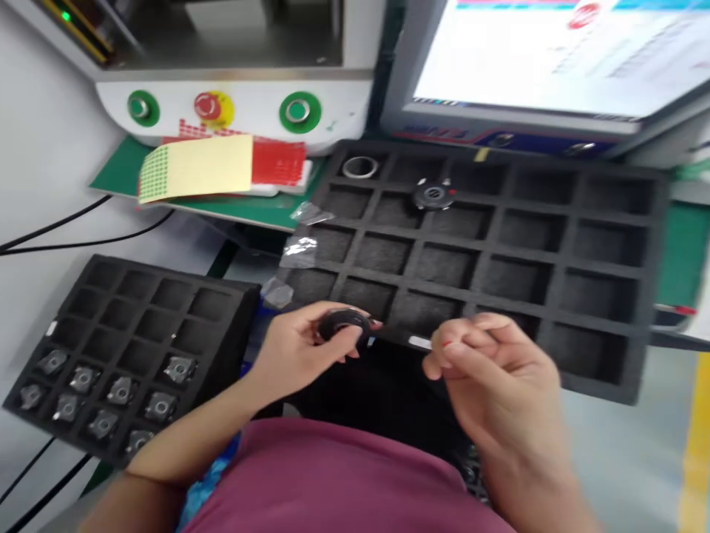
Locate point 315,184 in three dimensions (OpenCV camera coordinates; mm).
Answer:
(-54, -144, 312)

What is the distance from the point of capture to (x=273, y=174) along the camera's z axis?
1.012 feet

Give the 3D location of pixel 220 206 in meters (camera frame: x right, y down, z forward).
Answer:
(-0.211, -0.126, 0.337)

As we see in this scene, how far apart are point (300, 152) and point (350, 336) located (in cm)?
31.5

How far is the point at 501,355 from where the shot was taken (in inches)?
7.87

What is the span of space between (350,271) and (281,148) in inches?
9.68

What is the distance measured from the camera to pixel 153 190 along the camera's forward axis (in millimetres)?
310

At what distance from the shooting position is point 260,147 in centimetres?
31.2

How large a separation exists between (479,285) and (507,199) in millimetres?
130

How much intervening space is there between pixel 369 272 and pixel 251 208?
9.14 inches

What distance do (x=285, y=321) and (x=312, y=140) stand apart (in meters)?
0.312

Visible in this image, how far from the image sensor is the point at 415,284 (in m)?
0.276

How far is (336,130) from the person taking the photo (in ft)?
1.030

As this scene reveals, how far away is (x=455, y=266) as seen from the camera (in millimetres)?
300

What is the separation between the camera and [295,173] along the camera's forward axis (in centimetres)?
31.2

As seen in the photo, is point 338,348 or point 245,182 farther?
point 245,182

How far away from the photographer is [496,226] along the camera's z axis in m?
0.296

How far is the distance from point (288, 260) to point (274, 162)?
19.0cm

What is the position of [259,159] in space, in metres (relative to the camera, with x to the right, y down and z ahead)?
(-0.132, -0.197, 0.310)
